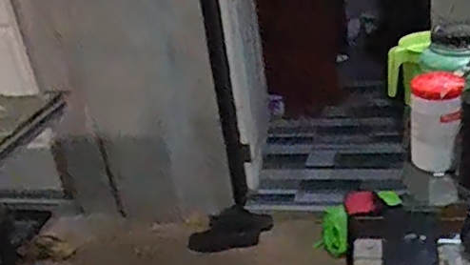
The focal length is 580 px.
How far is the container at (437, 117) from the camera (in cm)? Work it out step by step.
Endpoints: (439, 71), (427, 172)
Actual span ~ 19.3 cm
Apparent span = sqrt((439 - 427)**2 + (172 - 71)**2) = 102 px
Distance = focal length * actual span / apparent span = 580 * 19.3 / 102 = 109.7 cm
